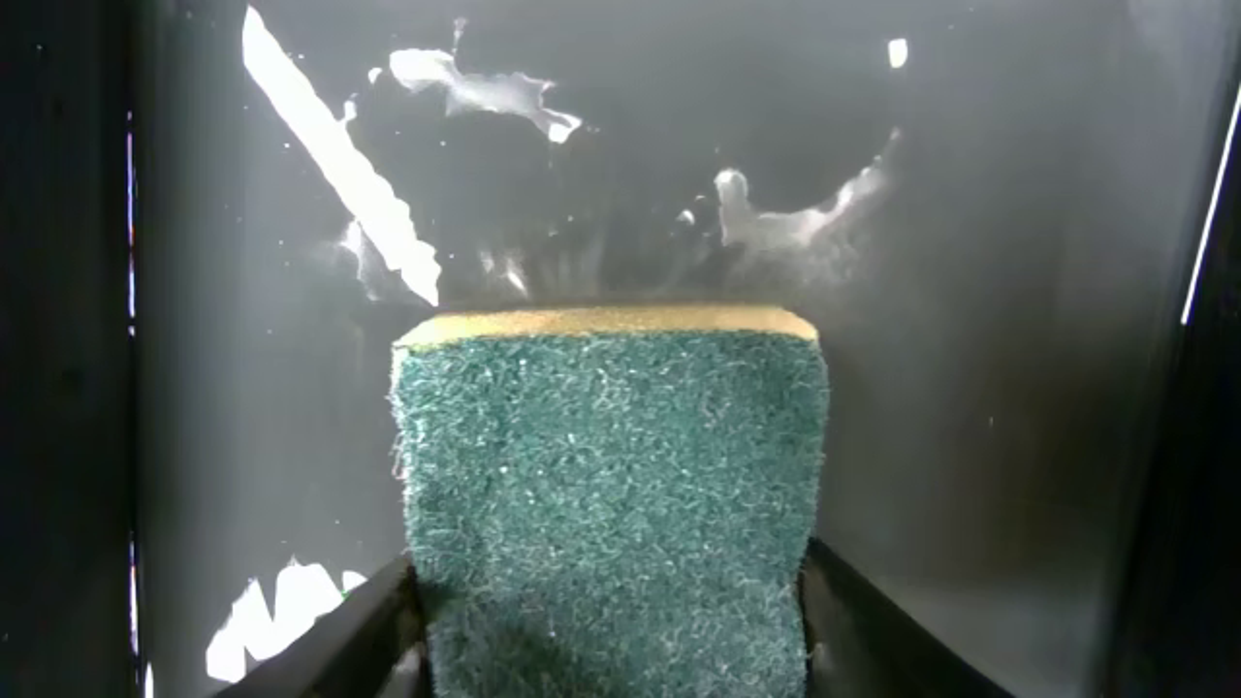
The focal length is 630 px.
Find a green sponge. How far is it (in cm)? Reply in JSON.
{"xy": [613, 427], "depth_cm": 7.8}
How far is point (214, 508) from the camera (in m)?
0.109
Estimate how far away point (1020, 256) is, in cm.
10.0
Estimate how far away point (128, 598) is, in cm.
10.8
